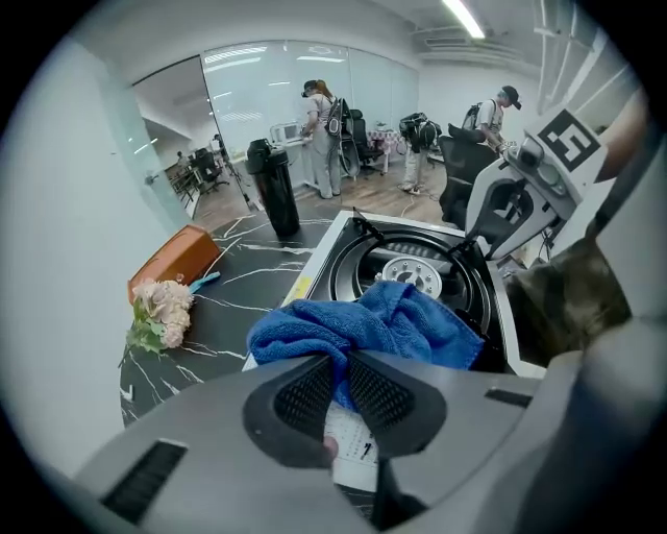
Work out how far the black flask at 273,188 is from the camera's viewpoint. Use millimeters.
The camera is separated from the black flask at 273,188 by 292 mm.
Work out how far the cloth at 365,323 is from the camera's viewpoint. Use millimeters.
The camera is separated from the cloth at 365,323 by 107 mm.
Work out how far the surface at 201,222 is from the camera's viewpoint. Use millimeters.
The camera is separated from the surface at 201,222 by 2202 mm.
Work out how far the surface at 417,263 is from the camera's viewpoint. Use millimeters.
The camera is separated from the surface at 417,263 by 181 mm.
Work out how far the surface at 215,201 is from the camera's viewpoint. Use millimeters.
The camera is separated from the surface at 215,201 by 2749 mm.
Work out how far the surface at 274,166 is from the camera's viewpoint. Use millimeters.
The camera is separated from the surface at 274,166 by 257 mm.
